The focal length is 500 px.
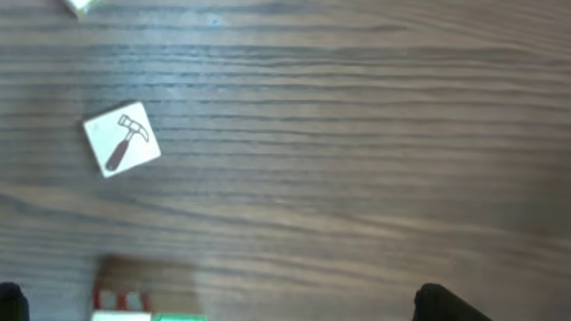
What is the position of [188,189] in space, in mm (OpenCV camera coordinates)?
(-56, 17, 280)

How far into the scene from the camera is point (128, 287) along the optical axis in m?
0.274

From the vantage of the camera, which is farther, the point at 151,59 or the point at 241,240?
the point at 241,240

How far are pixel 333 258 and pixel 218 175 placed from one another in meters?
0.093

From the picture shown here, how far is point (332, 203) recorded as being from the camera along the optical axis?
316 millimetres

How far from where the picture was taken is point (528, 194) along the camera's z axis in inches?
14.66

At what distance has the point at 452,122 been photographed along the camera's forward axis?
341mm

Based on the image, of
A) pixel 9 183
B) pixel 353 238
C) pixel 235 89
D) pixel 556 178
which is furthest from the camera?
pixel 556 178

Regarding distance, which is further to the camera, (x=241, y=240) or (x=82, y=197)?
(x=241, y=240)

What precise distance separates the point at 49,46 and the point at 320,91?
0.155 meters

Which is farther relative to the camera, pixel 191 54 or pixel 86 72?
pixel 191 54

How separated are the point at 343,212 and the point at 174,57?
140 millimetres

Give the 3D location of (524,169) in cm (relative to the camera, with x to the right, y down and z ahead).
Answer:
(16.1, 0.6, 36.8)

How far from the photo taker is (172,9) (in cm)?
26.3

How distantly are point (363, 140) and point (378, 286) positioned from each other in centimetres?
9.6

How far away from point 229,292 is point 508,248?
201mm

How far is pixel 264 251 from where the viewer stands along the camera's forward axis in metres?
0.303

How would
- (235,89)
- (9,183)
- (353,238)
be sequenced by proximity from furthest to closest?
(353,238) → (235,89) → (9,183)

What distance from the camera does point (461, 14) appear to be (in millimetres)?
332

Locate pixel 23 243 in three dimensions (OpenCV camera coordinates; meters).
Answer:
(-0.139, 0.044, 0.249)

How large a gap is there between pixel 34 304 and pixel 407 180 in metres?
0.235

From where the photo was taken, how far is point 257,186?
296 mm

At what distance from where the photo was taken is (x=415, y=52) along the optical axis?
0.324 m
